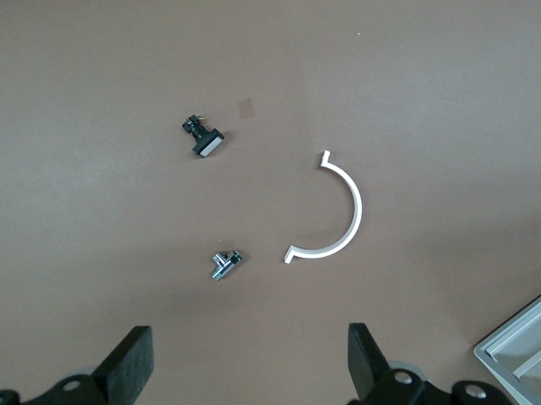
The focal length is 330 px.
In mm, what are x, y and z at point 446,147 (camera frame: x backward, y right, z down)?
(-540, 288, -90)

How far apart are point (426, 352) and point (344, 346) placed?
0.144 metres

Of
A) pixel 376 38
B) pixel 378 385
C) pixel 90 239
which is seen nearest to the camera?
pixel 378 385

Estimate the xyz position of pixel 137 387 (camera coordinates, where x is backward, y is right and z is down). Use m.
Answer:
(-0.132, -0.053, 0.074)

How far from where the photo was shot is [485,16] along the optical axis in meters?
0.522

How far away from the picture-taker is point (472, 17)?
522mm

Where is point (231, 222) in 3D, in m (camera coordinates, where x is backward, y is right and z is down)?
(-0.563, -0.067, 0.034)

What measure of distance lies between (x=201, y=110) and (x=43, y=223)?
1.110 feet

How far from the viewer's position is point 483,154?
0.539 m

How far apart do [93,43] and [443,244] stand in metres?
0.671

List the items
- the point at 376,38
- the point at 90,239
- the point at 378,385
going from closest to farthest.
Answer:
1. the point at 378,385
2. the point at 376,38
3. the point at 90,239

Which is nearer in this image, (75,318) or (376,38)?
(376,38)

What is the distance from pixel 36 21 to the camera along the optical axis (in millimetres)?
545

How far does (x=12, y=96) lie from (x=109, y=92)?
16.5 centimetres

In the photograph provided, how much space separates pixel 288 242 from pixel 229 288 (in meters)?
0.131

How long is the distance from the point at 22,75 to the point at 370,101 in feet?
1.892

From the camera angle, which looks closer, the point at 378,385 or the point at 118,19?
the point at 378,385

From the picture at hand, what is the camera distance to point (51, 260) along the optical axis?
0.581 meters

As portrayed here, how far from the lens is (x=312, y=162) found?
54.9 centimetres

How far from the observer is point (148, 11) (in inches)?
21.18

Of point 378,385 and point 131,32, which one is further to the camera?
point 131,32

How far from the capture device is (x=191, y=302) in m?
0.578

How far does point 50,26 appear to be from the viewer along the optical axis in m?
0.545
